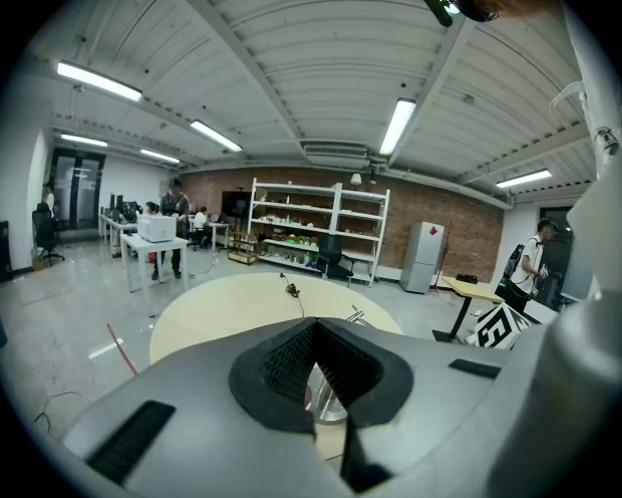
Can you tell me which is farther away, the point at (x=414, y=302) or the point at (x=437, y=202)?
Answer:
point at (x=437, y=202)
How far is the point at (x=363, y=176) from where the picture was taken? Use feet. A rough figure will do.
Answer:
11
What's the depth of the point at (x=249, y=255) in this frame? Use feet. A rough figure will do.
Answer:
11
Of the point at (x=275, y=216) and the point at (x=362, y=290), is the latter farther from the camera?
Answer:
No
